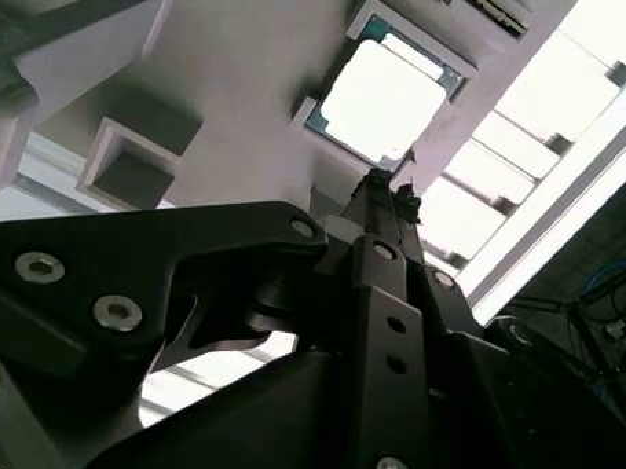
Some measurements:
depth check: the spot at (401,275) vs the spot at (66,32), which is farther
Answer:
the spot at (66,32)
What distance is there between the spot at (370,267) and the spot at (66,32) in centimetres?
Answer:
10.6 centimeters
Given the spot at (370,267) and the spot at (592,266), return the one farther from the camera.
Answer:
the spot at (592,266)
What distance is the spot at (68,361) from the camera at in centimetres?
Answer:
7.0 centimeters
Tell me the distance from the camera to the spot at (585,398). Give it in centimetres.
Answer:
10.2 centimeters
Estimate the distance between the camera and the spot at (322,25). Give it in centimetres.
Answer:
23.3 centimeters
